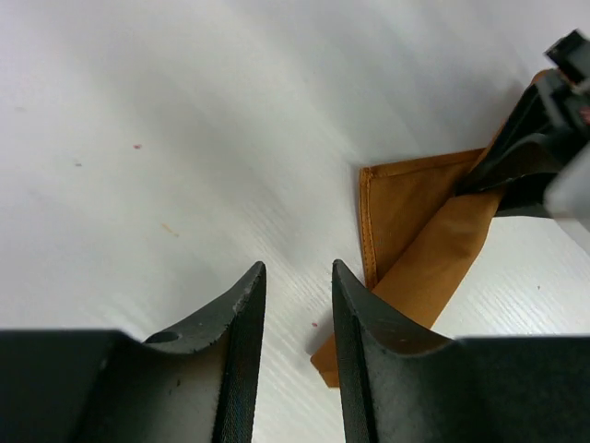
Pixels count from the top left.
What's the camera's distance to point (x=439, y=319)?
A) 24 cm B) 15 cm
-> A) 24 cm
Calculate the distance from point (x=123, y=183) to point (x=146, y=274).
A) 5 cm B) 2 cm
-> A) 5 cm
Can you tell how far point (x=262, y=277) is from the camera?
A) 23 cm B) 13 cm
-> B) 13 cm
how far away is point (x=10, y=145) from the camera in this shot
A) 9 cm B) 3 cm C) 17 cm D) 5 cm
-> C) 17 cm
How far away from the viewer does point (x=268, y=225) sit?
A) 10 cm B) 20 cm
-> B) 20 cm
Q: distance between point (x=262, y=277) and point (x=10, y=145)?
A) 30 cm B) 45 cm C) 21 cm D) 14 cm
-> D) 14 cm
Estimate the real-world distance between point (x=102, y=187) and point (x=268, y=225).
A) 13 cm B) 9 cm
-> B) 9 cm
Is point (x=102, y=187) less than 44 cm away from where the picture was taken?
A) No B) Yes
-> B) Yes
